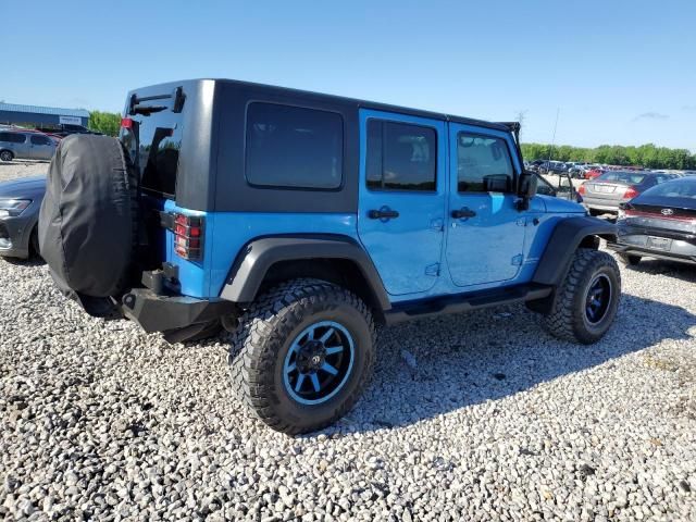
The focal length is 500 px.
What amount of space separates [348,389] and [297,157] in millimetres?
1469

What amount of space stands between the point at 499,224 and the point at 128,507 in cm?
321

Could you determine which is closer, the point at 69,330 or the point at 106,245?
the point at 106,245

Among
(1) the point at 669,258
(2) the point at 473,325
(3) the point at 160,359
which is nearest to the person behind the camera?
(3) the point at 160,359

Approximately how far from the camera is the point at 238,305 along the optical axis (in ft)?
9.71

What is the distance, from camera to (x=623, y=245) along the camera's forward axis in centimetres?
760

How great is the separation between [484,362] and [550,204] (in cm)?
160

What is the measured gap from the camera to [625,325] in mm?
5344

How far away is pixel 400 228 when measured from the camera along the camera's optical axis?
3.37 metres

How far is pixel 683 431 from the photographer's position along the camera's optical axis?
3.33 m

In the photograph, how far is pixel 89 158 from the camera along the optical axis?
108 inches

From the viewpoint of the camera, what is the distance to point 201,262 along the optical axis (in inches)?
105

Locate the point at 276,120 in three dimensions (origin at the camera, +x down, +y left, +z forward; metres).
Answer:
(-0.81, 0.41, 2.83)

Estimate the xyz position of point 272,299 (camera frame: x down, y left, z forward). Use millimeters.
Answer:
(222, 435, 2848)

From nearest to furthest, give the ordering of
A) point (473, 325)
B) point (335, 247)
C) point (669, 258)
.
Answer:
point (335, 247) < point (473, 325) < point (669, 258)

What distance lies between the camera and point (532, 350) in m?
4.53

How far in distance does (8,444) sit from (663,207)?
8.01m

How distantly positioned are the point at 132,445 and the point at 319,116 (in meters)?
2.14

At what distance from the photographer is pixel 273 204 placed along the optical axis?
2.82 m

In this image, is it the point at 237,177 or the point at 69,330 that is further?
the point at 69,330

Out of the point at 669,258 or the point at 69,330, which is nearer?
the point at 69,330

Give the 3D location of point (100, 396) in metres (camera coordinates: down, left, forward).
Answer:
(0.87, 1.59, 3.18)

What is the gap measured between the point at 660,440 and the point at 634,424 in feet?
0.63
